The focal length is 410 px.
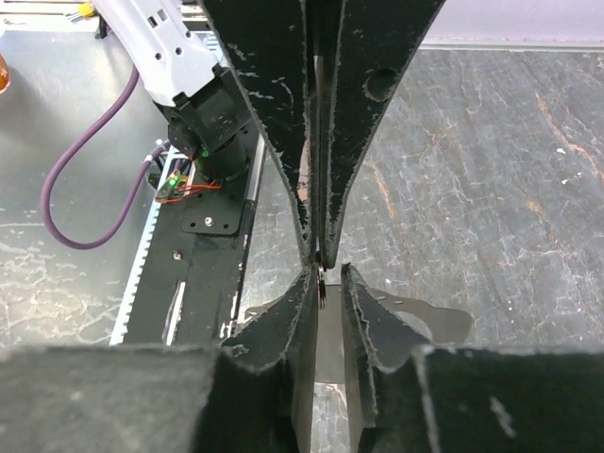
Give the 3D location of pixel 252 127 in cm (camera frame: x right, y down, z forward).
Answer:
(-6.4, -13.0, 54.4)

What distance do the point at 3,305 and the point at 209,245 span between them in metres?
0.234

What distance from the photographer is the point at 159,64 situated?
1.203 ft

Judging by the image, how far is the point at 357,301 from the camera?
0.342 feet

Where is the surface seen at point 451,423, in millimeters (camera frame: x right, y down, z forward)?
(11, 14, 29)

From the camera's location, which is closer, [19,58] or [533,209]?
[533,209]

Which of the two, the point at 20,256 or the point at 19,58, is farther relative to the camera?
the point at 19,58

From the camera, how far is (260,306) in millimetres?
447

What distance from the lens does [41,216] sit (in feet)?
1.728

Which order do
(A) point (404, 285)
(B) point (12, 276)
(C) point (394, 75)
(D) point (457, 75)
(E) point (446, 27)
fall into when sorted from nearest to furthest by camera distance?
(C) point (394, 75)
(A) point (404, 285)
(B) point (12, 276)
(D) point (457, 75)
(E) point (446, 27)

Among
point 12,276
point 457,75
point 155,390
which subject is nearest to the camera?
point 155,390

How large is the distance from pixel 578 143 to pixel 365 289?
20.58 inches

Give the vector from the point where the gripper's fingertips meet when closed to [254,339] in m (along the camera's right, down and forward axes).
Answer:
(-0.020, 0.005, -0.067)

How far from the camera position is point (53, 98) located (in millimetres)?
622

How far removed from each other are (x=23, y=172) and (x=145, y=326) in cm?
29.0

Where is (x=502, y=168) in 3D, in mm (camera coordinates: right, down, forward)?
(252, -73, 492)

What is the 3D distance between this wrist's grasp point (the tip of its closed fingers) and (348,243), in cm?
32.3

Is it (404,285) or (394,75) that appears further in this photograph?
(404,285)

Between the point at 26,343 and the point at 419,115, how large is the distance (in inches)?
21.05

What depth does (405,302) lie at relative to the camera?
0.431m

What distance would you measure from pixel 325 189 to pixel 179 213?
1.349 ft

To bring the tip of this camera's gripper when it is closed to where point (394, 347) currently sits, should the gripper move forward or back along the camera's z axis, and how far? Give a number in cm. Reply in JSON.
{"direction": "back", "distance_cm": 7.5}

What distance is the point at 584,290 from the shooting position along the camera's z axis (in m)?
0.413

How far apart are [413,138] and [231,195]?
0.246 meters

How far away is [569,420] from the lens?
0.028m

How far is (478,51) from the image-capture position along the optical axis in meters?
0.585

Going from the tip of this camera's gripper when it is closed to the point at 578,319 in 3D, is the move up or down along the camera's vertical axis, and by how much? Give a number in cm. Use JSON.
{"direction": "down", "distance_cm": 8.0}
